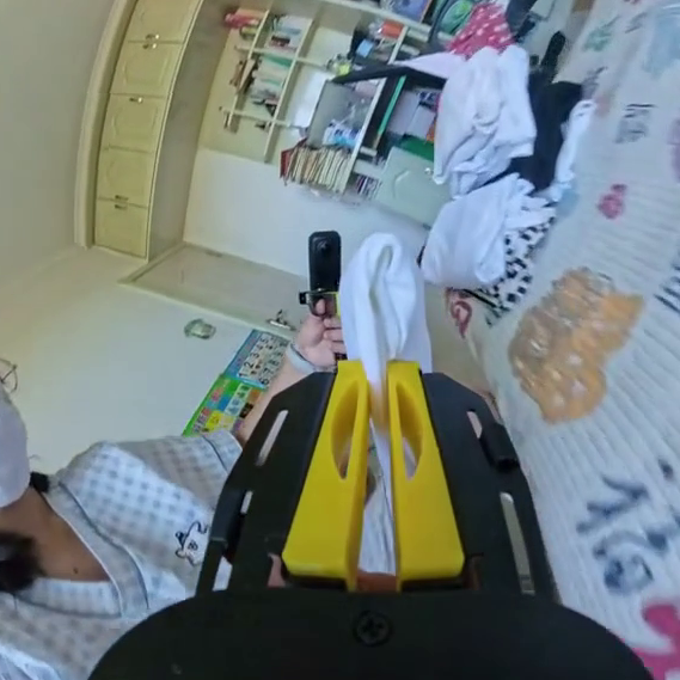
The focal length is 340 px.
Q1. Tell me if the point at (x=159, y=314) is nearer to the camera than 3 m. True or false?
A1. true

Q2. Give me the range from the camera to the point at (x=175, y=265). Use m.
A2. 2.4 m

Q3. Depth of the point at (x=141, y=123) from the viewer (m)?
A3. 1.8 m

Q4. Tell me if the point at (x=244, y=90) is nearer to the camera than 4.8 m. True or false?
A4. true

Q5. in the picture how much farther away the point at (x=171, y=227) is than the point at (x=508, y=91)
Use m.
A5. 2.1 m

Q6. What distance is there between the point at (x=175, y=265) and the point at (x=244, y=90) (m)?
A6. 1.4 m

